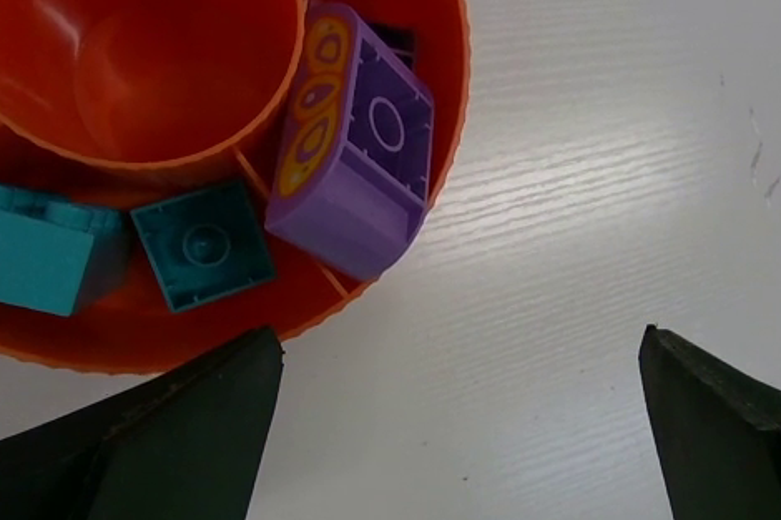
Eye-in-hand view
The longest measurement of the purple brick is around 0.05 meters.
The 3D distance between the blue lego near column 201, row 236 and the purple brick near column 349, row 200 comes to 0.07 meters.
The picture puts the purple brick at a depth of 0.13 meters.
